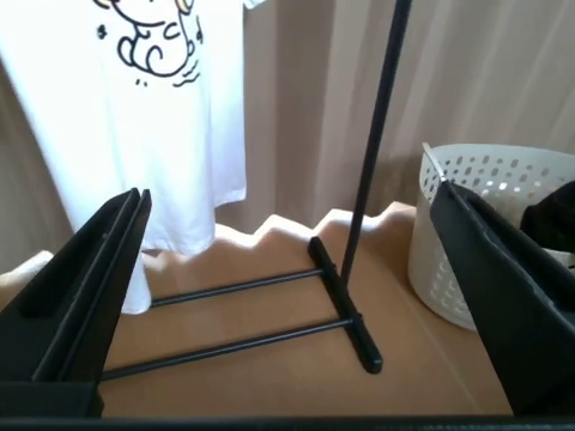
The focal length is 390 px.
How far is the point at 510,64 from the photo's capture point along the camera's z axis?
103.8 centimetres

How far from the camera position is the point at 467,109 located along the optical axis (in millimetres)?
1095

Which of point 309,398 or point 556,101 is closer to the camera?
point 309,398

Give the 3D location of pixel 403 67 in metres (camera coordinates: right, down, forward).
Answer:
(0.274, -0.352, 0.954)

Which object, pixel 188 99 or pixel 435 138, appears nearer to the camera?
pixel 188 99

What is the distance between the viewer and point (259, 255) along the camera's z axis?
1132 mm

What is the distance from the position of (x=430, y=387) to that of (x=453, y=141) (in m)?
0.671

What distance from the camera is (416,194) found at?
1268 millimetres

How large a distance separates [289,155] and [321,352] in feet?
1.641

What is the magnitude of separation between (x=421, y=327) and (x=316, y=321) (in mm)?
252

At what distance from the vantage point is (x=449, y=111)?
1.087 metres

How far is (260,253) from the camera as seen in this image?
3.744 feet

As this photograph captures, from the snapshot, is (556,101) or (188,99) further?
(556,101)

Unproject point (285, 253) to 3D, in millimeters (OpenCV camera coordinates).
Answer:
(-5, 109, 1145)

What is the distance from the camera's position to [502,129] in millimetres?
1190

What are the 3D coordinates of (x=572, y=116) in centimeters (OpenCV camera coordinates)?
(85.4, -29.8, 124.0)

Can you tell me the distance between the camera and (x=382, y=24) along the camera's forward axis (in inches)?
34.73

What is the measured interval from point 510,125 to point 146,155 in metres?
1.075

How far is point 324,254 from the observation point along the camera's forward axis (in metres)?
1.104

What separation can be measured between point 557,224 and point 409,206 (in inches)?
20.65

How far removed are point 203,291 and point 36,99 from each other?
70.2 cm

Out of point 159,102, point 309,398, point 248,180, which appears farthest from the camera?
point 248,180

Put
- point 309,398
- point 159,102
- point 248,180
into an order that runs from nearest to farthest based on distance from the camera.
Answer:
point 159,102, point 309,398, point 248,180
